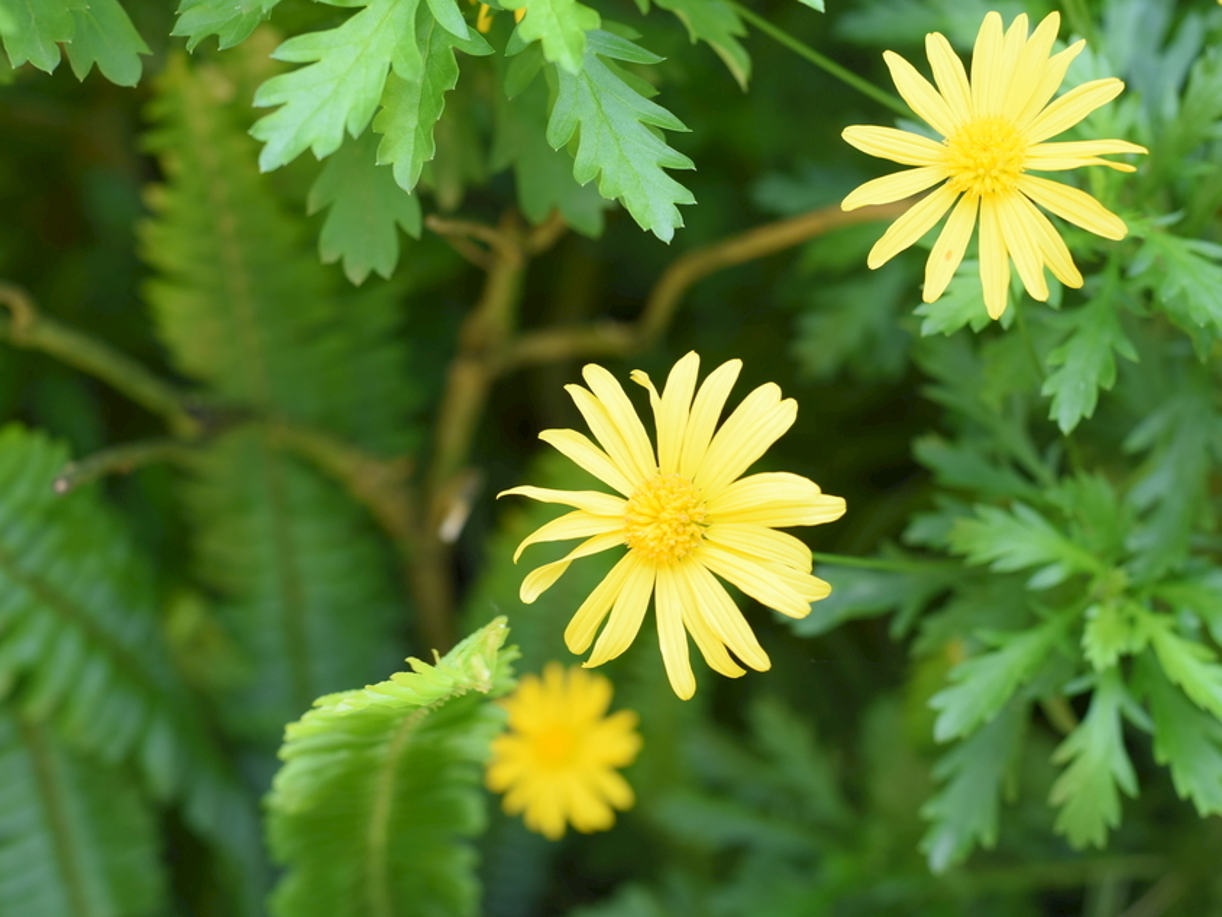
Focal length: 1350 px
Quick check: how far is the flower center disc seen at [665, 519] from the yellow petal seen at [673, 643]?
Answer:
0.8 inches
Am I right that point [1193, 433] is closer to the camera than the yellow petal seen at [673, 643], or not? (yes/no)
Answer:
no
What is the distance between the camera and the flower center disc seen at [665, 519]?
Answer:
8.3 inches
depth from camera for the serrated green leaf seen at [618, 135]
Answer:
8.5 inches
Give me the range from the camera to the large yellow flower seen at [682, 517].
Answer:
8.3 inches
